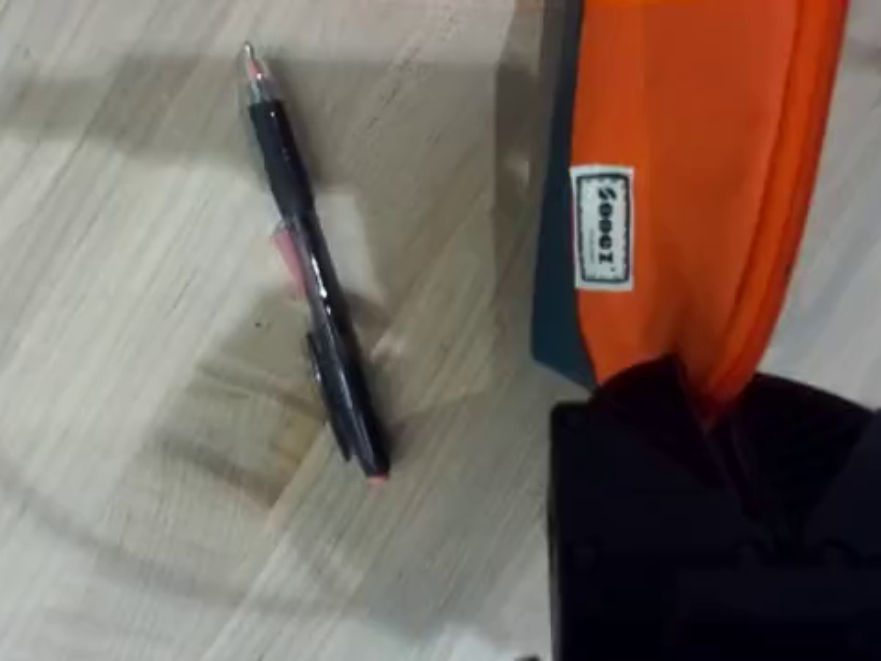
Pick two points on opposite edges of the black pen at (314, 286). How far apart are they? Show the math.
True span ≈ 14.6 cm
Edge pixels: (243, 49), (372, 478)
Span in the image = √((372 − 243)² + (478 − 49)²) = 448 px
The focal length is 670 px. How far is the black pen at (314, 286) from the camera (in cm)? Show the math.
Distance from the camera = focal length × true span ÷ span in the image = 670 × 14.6 ÷ 448 = 21.8 cm
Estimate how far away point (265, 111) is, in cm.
20.5
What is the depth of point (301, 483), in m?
0.237
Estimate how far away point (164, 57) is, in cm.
20.2
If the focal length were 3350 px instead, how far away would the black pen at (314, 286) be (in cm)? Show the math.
Distance from the camera = focal length × true span ÷ span in the image = 3350 × 14.6 ÷ 448 = 109.2 cm
